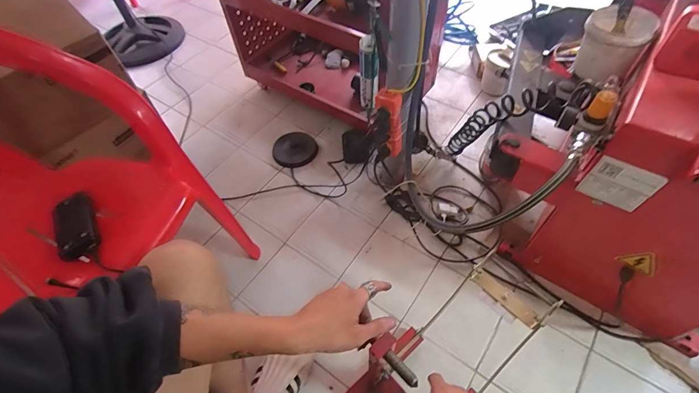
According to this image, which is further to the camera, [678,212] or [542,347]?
[542,347]

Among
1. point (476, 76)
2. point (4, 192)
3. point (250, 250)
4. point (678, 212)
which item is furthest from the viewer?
point (476, 76)

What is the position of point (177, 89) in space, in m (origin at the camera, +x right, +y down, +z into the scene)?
(-0.805, -0.503, 1.661)

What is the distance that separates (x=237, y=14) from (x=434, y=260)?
1230 millimetres

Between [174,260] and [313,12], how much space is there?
1.060 meters

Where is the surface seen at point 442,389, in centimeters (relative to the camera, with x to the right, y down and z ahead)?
(12.1, 25.2, 46.3)

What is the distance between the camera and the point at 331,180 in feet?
4.042

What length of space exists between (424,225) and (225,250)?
61.0 centimetres

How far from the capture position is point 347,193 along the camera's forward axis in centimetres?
119.6

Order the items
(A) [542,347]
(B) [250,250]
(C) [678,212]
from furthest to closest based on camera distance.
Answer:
1. (B) [250,250]
2. (A) [542,347]
3. (C) [678,212]

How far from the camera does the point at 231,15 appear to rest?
1448 mm

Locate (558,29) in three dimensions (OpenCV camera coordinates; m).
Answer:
(0.619, -0.494, 1.047)

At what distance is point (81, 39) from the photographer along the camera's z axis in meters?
1.042

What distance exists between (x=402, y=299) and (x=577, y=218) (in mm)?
465

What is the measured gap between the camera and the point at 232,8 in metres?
1.408

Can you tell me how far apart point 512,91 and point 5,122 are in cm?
143.3

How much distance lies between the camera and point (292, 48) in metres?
1.685

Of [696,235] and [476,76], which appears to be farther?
[476,76]

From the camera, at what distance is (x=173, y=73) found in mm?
1815

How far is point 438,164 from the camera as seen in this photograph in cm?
125.2

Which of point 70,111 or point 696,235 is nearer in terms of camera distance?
point 696,235

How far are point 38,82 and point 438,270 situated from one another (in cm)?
121.9

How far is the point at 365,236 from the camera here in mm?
1087
